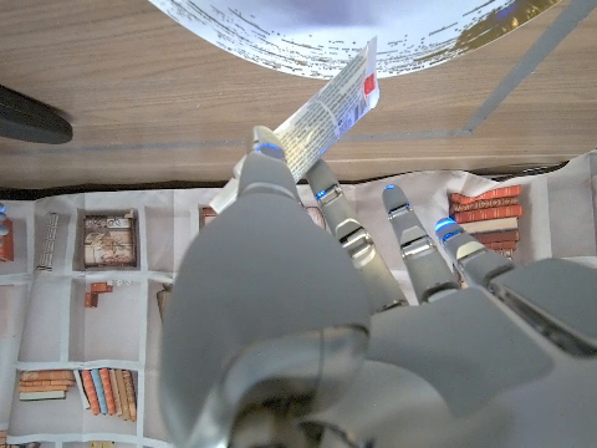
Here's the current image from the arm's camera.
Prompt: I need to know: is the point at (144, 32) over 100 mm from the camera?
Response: yep

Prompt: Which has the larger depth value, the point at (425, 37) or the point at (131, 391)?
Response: the point at (131, 391)

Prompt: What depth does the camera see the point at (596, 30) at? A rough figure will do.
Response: 183 mm

